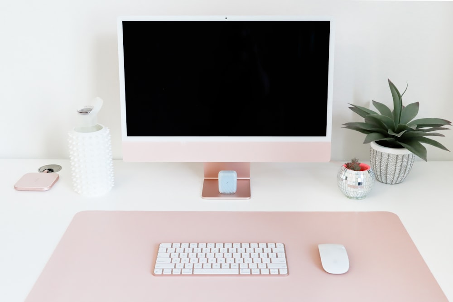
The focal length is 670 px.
**Question:** How far does the camera sit from the white spiky vase at pixel <91, 154> in centimeters? Round it. Don't use digits.
**Answer:** One hundred sixty-five centimetres

**Question:** Is it the case that the textured ceramic planter at pixel <390, 163> is closer to the camera than the white wireless mouse at pixel <334, 258>? Return a boolean.
**Answer:** False

**Question:** Please give distance of the imac computer at pixel <226, 91> from the white keyboard at pixel <221, 260>. I need it in centimeters. Round it. Don't use digits.
**Answer:** Forty-three centimetres

**Question:** The white keyboard at pixel <221, 260> vs the white spray bottle nozzle at pixel <90, 113>: is the first one farther from the camera? Return a boolean.
**Answer:** False

**Question:** What distance separates the imac computer at pixel <226, 91> from the camera in centimeters? Round it. Don't use digits.
**Answer:** One hundred sixty-two centimetres

